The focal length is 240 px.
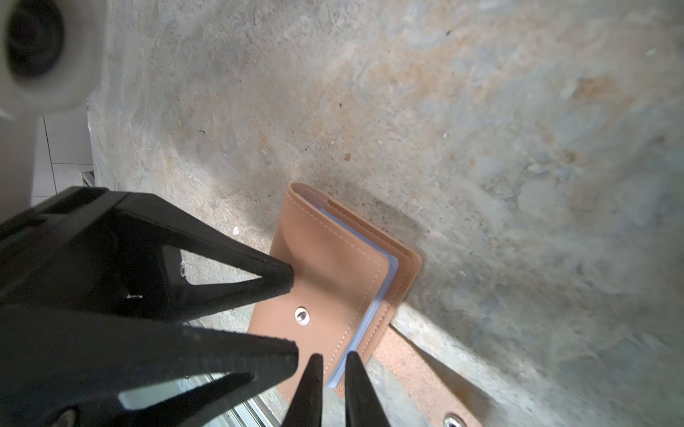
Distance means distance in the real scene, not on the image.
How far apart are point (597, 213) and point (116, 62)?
1.456 ft

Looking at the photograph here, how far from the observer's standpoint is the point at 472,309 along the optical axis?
102 millimetres

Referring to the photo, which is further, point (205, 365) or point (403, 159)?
point (403, 159)

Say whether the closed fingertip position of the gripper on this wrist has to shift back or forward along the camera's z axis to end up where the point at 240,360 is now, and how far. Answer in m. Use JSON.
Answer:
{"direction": "back", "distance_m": 0.017}

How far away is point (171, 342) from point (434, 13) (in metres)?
0.141

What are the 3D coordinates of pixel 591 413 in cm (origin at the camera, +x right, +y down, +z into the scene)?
(9.3, 6.1, 8.5)

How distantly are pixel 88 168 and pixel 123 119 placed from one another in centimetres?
26.3

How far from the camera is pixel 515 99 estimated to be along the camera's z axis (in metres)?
0.084

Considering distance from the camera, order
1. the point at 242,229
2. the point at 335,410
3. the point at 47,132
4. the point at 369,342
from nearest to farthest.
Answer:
the point at 369,342, the point at 335,410, the point at 242,229, the point at 47,132

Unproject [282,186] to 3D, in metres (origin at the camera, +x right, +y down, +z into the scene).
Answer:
(-0.032, -0.026, 0.158)

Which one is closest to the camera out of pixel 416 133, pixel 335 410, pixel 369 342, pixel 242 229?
pixel 416 133

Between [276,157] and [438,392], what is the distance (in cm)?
15.3

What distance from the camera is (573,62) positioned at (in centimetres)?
7.4

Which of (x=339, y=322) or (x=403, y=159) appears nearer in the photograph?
(x=403, y=159)

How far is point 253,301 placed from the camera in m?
0.140

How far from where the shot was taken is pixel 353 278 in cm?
12.5

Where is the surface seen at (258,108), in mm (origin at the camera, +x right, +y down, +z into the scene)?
(-48, -76, 160)

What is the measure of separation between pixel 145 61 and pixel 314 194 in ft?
0.825

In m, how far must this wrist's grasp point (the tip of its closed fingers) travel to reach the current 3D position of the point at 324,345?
0.051

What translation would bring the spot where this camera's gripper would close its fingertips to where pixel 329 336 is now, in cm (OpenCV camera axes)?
(0.1, 0.7, 4.5)

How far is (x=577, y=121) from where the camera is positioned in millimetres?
76

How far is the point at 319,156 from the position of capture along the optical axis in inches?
5.38

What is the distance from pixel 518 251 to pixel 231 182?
18.6cm

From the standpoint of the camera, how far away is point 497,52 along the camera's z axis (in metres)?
0.084

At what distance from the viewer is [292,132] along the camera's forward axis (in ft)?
0.477

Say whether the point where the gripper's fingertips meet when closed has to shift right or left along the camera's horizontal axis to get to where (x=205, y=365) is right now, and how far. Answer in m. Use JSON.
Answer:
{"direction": "left", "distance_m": 0.036}

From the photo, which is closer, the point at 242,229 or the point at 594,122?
the point at 594,122
